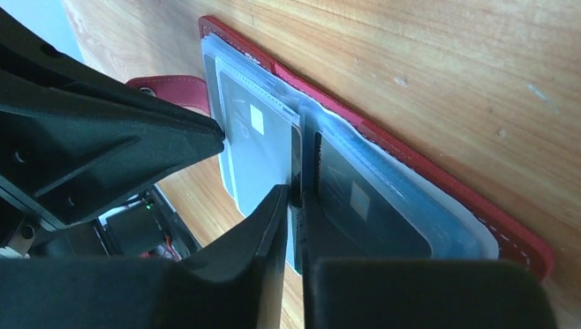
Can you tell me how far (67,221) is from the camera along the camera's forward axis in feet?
0.588

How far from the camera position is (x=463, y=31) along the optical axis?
0.075 m

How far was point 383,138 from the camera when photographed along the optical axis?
106mm

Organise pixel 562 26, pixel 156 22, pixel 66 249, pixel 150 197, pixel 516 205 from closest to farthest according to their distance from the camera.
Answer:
1. pixel 562 26
2. pixel 516 205
3. pixel 156 22
4. pixel 66 249
5. pixel 150 197

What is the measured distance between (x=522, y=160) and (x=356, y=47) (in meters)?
0.051

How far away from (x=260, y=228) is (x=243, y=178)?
0.091 m

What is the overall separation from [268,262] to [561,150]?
6.0cm

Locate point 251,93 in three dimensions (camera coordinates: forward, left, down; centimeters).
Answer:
(14.6, 1.5, -2.7)

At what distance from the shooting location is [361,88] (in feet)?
0.354

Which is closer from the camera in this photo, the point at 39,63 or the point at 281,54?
the point at 281,54

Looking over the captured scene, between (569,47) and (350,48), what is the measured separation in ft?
0.179

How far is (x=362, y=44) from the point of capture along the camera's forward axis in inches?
3.94

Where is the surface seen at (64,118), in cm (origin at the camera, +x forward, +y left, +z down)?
(15.0, 8.8, -1.8)

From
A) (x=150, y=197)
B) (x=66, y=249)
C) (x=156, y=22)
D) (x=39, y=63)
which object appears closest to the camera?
(x=39, y=63)

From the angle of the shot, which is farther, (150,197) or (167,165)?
(150,197)

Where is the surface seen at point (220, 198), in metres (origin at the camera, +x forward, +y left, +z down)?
(0.282, 0.051, 0.025)

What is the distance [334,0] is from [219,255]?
73 mm

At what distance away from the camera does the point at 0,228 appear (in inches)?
6.49

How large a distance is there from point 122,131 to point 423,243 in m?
0.129

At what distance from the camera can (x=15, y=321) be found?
32 mm

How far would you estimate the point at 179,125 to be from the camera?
169mm

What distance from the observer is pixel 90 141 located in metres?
0.165
